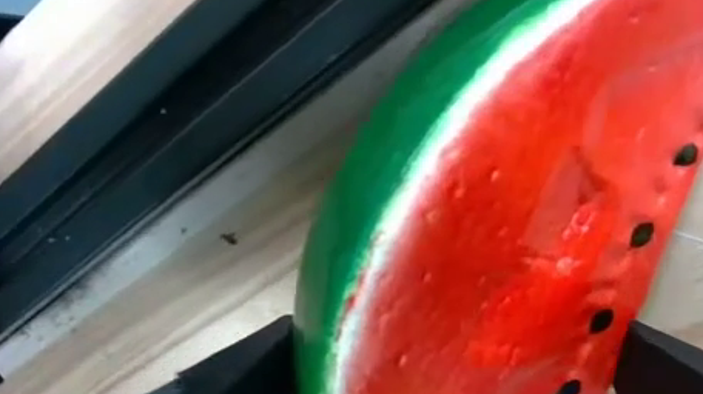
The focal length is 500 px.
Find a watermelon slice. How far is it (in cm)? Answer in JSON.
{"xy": [500, 213], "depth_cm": 7.5}
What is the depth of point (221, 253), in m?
0.10
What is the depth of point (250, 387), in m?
0.08
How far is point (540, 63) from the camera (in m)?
0.07
